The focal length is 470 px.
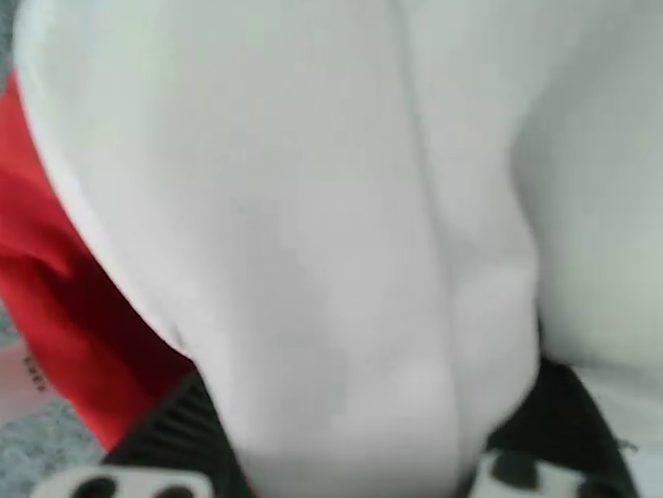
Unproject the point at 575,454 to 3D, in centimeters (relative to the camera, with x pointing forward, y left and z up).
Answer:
(10.9, -5.6, -4.7)

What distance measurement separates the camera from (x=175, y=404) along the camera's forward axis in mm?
125

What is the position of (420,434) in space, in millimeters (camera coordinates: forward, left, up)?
(112, -21, -44)

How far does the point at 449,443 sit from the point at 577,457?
0.093ft

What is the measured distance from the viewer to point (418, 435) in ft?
0.368

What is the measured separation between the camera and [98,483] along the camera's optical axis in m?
0.098

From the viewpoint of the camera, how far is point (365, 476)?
0.361ft

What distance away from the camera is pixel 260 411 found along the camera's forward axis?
11.2 centimetres

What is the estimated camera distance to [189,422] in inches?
4.74

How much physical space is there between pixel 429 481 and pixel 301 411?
0.111 ft

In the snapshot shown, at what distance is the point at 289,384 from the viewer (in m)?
0.112

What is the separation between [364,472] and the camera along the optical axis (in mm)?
110

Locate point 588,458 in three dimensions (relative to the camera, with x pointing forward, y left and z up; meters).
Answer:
(0.107, -0.058, -0.047)

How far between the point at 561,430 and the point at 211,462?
84 mm

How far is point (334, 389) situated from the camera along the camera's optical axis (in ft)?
0.370
